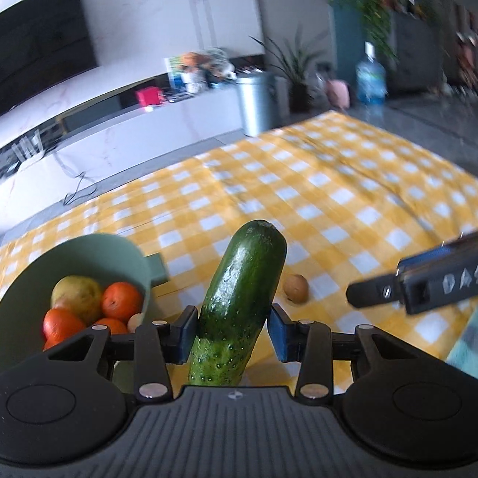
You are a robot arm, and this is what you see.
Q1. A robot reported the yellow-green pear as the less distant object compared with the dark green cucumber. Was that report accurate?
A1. no

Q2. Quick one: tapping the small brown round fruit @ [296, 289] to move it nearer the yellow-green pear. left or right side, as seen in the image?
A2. right

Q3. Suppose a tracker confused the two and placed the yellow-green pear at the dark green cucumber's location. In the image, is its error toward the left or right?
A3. right

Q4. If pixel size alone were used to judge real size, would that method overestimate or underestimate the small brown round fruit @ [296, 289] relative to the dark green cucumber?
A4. underestimate

